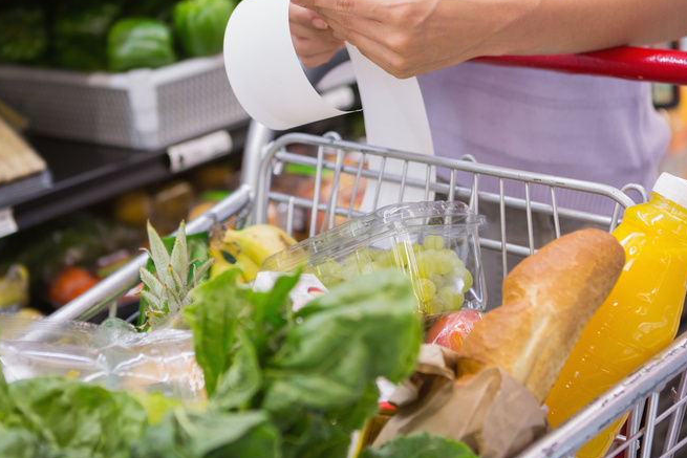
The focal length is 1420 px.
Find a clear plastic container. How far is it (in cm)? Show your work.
Location: (401, 248)
Opposite edges: (266, 259), (478, 255)
Size in the image = √((478 − 266)² + (259 − 255)²) = 212 px
True size ≈ 18.1 cm
Depth = focal length × true size / size in the image = 1420 × 18.1 / 212 = 121.2 cm
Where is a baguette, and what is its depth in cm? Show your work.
Location: (545, 310)
Opposite edges: (466, 375), (610, 235)
Size in the image = √((610 − 466)² + (375 − 235)²) = 201 px
True size ≈ 15.2 cm
Depth = focal length × true size / size in the image = 1420 × 15.2 / 201 = 107.4 cm
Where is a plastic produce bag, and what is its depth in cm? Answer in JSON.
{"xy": [101, 354], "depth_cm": 111.7}
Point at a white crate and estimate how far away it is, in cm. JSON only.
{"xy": [120, 102], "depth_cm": 212.3}
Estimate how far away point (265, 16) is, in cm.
123.2
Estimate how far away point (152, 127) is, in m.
2.108
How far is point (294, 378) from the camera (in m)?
0.934
